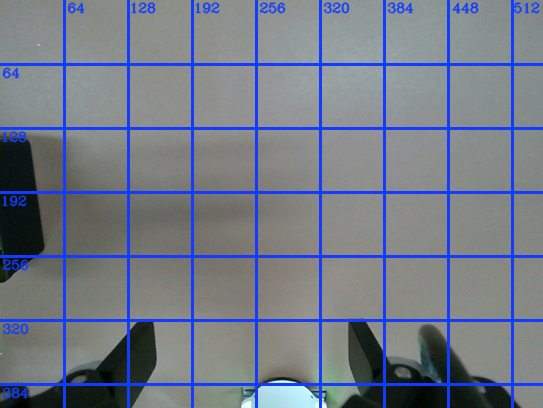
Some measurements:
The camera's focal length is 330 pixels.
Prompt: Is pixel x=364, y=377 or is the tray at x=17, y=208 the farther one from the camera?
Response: tray at x=17, y=208

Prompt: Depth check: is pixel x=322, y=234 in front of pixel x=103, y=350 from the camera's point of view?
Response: Yes.

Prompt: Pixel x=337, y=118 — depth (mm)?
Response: 541

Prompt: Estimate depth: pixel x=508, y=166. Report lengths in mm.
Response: 547

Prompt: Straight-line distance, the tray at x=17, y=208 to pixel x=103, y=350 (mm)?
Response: 360

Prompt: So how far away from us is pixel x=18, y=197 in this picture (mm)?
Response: 558

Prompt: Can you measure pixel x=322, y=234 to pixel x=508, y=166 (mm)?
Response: 333

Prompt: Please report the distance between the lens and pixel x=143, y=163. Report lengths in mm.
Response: 585

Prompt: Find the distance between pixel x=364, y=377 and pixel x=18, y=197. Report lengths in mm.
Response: 648

